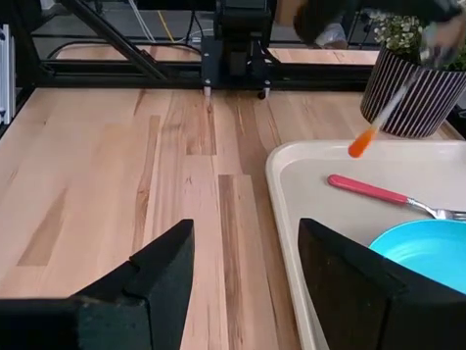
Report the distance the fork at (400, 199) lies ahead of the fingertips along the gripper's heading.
Roughly 26.4 centimetres.

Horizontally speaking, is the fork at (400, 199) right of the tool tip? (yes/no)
Yes.

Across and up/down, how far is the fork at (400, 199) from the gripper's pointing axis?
Right by 21.4 centimetres and down by 11.1 centimetres.

